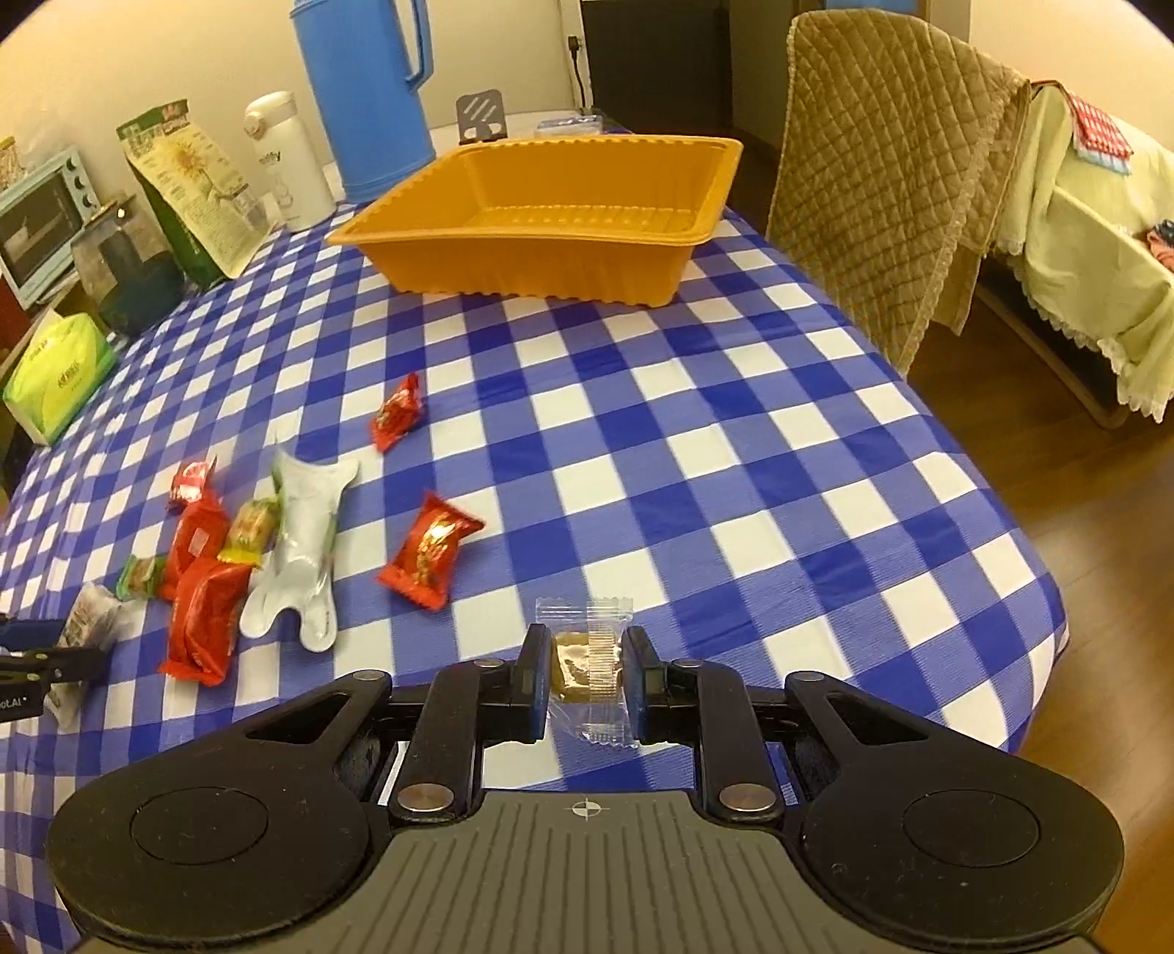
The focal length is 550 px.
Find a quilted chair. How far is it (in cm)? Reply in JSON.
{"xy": [881, 161], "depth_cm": 59.9}
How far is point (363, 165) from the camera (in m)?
0.531
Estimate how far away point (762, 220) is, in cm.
200.0
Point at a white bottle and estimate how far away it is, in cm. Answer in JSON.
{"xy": [281, 161], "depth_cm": 46.6}
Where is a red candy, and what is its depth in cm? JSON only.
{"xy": [428, 551], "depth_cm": 22.0}
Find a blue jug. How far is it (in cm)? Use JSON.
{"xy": [367, 89], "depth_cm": 45.7}
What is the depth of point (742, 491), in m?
0.239
